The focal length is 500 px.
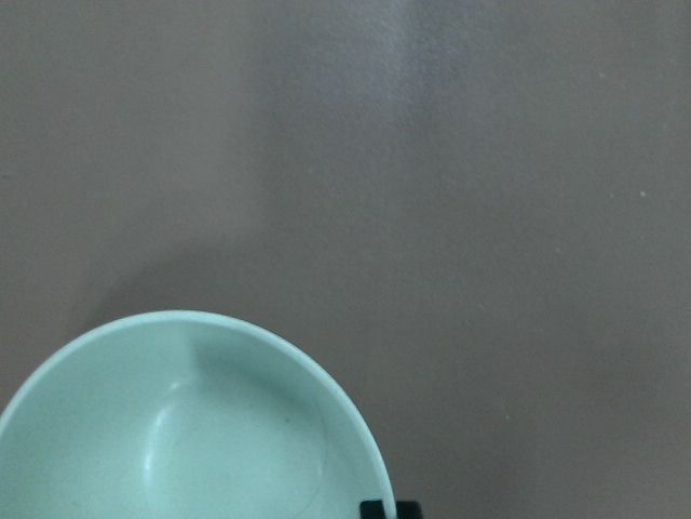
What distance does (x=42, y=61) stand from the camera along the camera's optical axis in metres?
0.223

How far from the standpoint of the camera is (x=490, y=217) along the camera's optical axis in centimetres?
21.1

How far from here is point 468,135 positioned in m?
0.214

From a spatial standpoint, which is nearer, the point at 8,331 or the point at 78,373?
the point at 78,373

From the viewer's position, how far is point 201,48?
22.1 cm

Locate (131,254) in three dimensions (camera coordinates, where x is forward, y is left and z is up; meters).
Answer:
(0.215, 0.093, 0.001)

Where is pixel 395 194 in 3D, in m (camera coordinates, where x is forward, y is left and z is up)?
(0.213, -0.021, 0.027)

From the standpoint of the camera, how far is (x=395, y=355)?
208 millimetres

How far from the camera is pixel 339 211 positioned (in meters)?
0.214

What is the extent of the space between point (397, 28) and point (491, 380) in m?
0.156

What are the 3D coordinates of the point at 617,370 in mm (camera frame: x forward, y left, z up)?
(204, -110, -46)

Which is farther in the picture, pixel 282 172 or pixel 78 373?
pixel 282 172

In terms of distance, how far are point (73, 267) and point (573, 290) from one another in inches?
8.37

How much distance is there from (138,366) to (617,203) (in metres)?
0.205

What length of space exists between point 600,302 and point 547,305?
0.022 metres

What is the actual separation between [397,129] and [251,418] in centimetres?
13.6

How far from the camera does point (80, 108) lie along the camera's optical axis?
0.726 ft

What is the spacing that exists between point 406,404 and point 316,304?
0.182 ft

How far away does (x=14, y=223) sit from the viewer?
218mm

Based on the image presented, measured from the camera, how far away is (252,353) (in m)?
0.200
